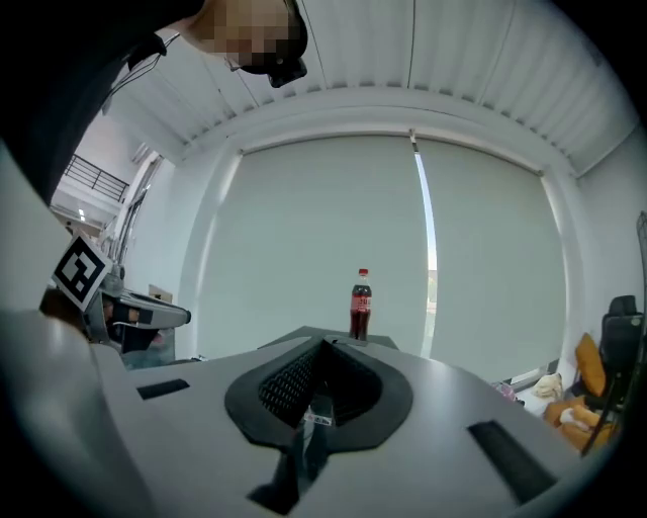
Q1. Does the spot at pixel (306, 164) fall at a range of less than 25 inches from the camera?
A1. No.

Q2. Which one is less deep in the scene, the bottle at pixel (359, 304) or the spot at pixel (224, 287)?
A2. The bottle at pixel (359, 304).

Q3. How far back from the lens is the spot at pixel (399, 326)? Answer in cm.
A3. 76.1 centimeters.

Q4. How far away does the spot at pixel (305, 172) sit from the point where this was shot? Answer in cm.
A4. 109.3 centimeters.

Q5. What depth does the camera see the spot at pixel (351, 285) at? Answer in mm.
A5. 861 millimeters.

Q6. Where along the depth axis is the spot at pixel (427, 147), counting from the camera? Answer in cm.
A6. 93.4 centimeters.

